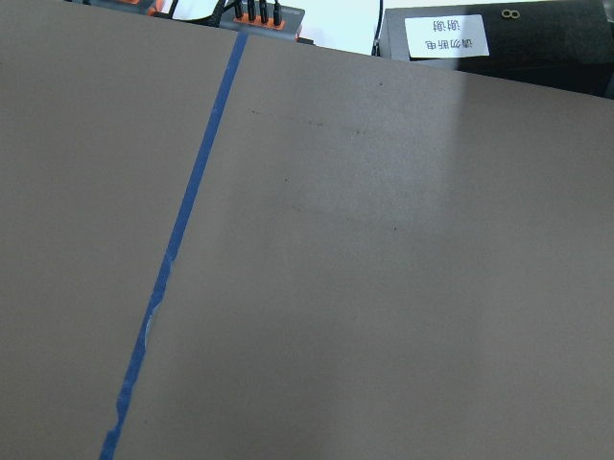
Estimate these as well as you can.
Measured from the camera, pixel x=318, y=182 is 379 millimeters away.
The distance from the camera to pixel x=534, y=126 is 391 millimeters.
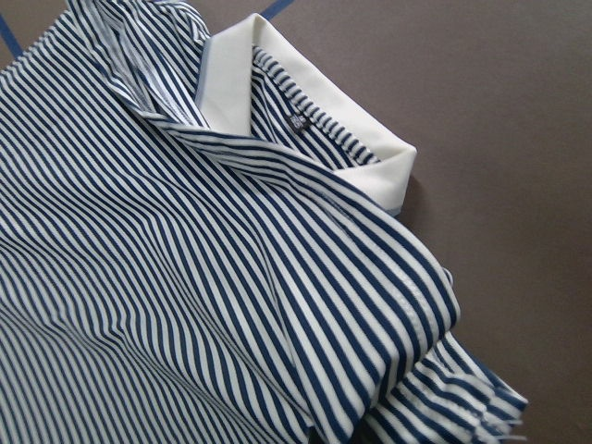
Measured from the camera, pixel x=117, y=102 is 301 millimeters away.
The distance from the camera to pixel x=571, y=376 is 232 millimeters.
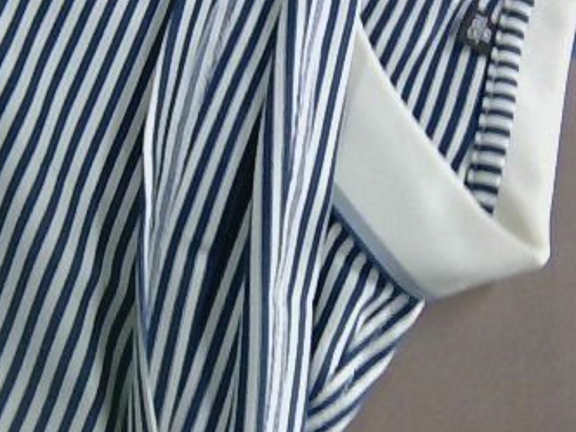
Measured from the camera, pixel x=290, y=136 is 244 millimeters away.
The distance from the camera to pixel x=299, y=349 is 240 millimeters.
